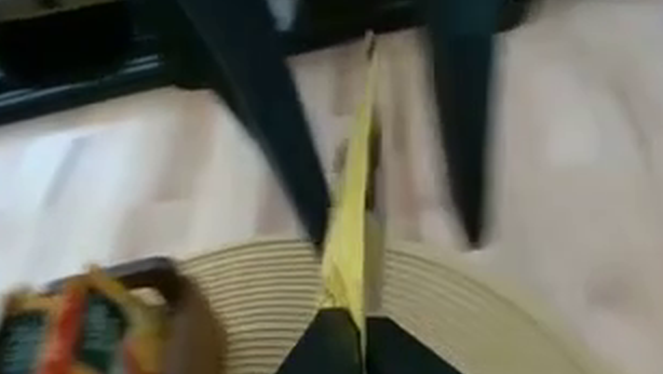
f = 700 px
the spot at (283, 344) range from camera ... 35.3 centimeters
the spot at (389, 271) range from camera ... 37.4 centimeters
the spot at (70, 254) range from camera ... 45.6 centimeters
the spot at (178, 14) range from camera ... 14.6 centimeters
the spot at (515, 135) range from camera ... 42.7 centimeters
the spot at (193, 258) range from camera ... 41.6 centimeters
